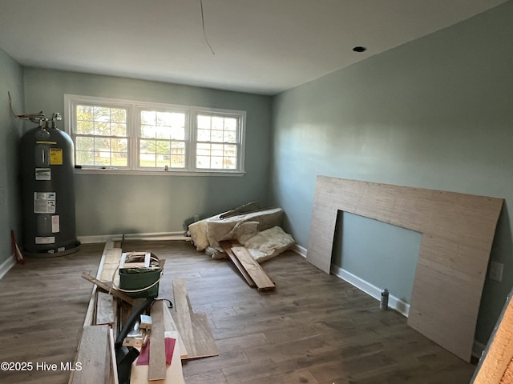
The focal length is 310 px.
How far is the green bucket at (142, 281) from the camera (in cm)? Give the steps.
Edge pixels: (118, 283), (159, 283)
Actual size ≈ 36.2 cm
Size in pixels = 159 - 118 = 41 px
Distance from the camera = focal length × actual size / size in pixels = 310 × 36.2 / 41 = 273.7 cm
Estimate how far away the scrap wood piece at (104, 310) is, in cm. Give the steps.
Edge pixels: (104, 292), (104, 324)
Actual size ≈ 26.6 cm
Size in pixels = 324 - 292 = 32 px
Distance from the camera = focal length × actual size / size in pixels = 310 × 26.6 / 32 = 257.7 cm
